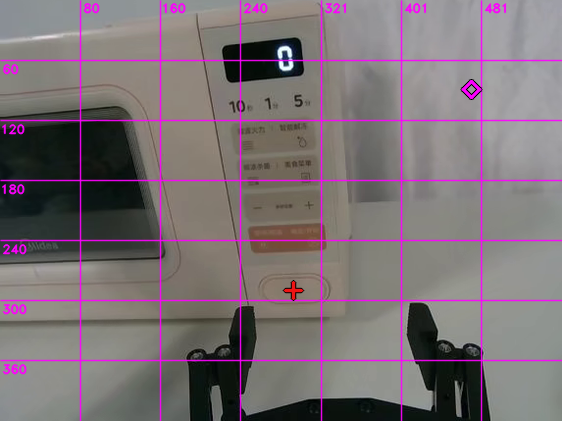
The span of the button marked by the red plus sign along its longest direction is 5.8 centimetres.
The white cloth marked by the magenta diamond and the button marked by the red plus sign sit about 44.7 centimetres from each other.
